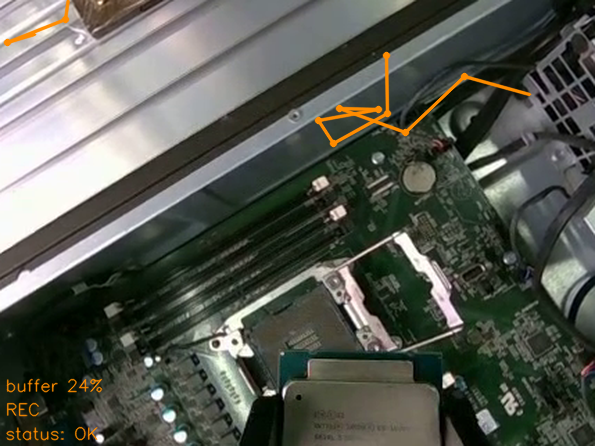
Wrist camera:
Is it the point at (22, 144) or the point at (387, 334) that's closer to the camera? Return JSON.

{"answer": "point at (387, 334)"}

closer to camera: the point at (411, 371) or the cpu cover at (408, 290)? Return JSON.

{"answer": "point at (411, 371)"}

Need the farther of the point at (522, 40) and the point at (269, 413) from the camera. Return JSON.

{"answer": "point at (522, 40)"}

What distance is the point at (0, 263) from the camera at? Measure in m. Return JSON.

{"answer_m": 0.201}

